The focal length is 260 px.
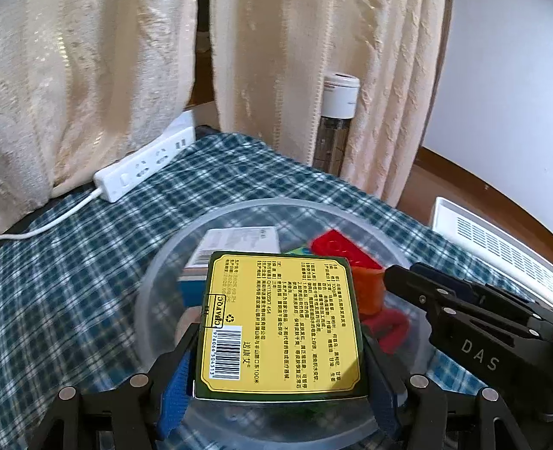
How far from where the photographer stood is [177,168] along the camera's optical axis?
390 mm

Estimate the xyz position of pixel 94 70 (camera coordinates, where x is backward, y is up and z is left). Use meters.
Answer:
(-0.288, 0.254, 0.280)

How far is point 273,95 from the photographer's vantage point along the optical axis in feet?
1.622

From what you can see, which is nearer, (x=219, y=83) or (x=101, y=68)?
(x=101, y=68)

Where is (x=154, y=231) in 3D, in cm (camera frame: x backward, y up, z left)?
(-27.7, -0.4, 13.8)

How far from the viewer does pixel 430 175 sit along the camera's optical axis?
210.1 centimetres

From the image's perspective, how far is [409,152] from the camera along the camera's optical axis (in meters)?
1.240

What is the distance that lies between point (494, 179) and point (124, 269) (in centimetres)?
272.5

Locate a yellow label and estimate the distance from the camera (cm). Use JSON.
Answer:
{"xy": [282, 324], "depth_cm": 9.6}

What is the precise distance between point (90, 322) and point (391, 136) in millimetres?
1233

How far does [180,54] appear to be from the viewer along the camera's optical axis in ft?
0.984

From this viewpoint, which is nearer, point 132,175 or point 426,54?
point 132,175

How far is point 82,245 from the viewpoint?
25.7 centimetres

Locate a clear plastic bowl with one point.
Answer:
(277,203)

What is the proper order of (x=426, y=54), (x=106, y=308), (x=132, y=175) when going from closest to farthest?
(x=106, y=308), (x=132, y=175), (x=426, y=54)

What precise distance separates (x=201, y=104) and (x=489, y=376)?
1.916ft

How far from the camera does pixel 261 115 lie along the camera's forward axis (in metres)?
0.532

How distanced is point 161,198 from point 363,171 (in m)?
1.031

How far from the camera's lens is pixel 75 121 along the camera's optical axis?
1.006 ft
